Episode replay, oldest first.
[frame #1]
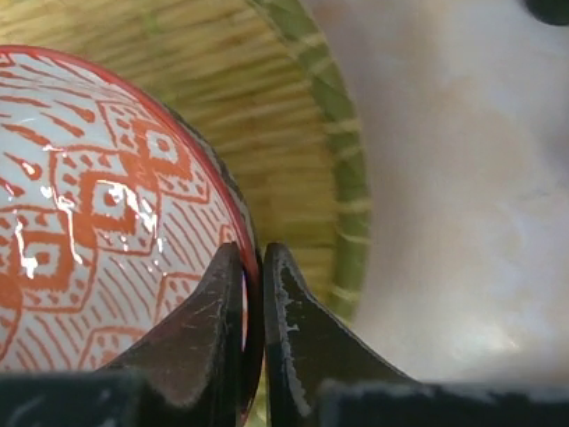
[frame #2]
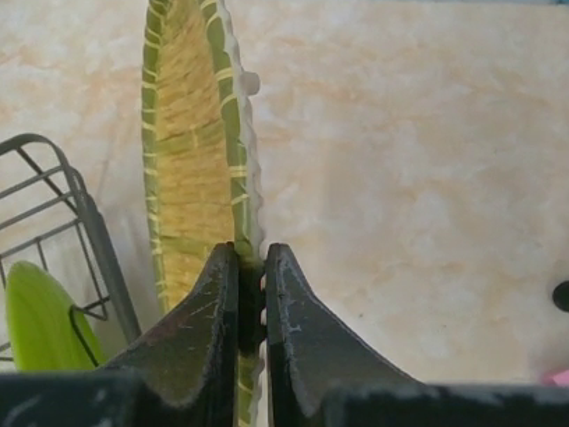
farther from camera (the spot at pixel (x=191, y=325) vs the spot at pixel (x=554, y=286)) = The spot at pixel (x=554, y=286)
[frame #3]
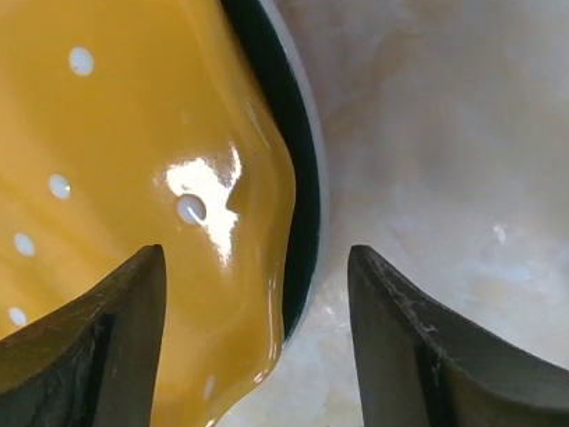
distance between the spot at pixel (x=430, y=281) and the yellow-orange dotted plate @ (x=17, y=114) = 5.1 in
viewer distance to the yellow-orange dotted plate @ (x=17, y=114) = 6.9 in
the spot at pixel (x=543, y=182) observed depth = 6.1 in
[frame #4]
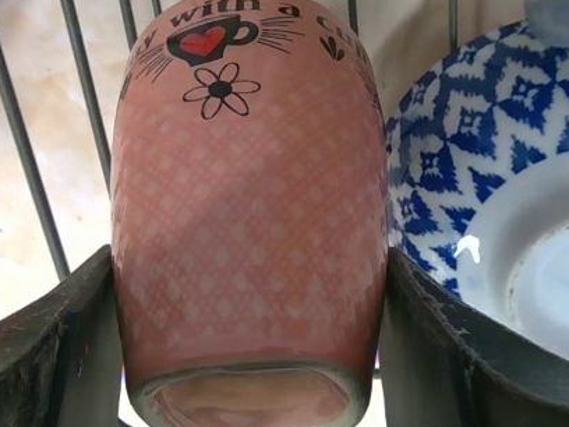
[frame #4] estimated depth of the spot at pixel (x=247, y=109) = 4.6 in
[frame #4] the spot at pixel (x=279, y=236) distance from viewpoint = 4.2 in
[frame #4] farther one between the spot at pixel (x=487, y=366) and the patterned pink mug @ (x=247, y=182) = The patterned pink mug @ (x=247, y=182)
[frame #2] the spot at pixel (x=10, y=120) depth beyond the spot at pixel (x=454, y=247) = 2.7 in
